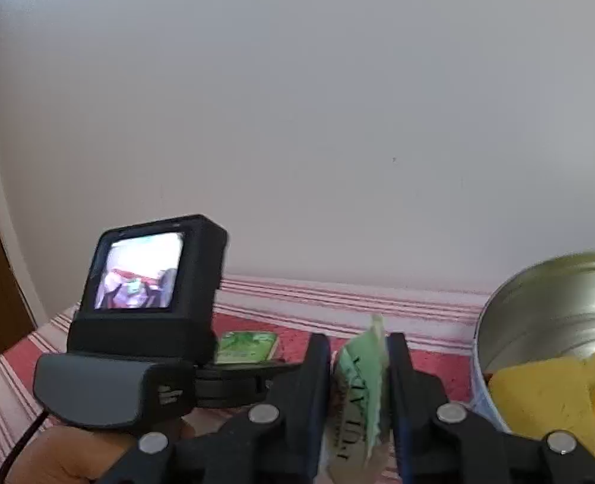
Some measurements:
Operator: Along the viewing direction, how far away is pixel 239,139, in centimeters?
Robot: approx. 48.9 centimeters
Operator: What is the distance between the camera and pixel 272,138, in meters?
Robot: approx. 0.457 meters
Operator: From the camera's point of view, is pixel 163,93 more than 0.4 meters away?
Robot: yes
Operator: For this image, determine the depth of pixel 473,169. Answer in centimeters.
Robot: approx. 32.7 centimeters
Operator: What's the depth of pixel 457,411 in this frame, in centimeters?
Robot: approx. 7.1 centimeters
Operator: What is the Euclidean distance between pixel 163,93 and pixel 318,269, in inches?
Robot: approx. 15.3 inches
